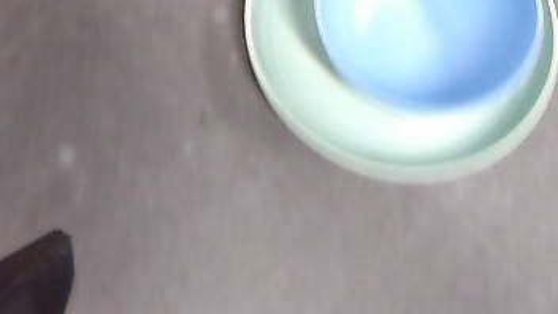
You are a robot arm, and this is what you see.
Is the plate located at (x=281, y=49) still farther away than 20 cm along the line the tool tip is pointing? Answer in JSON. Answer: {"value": true}
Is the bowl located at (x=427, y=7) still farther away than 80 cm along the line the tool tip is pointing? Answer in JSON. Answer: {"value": false}
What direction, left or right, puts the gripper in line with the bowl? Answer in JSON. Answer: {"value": "right"}
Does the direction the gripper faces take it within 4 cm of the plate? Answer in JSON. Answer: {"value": false}
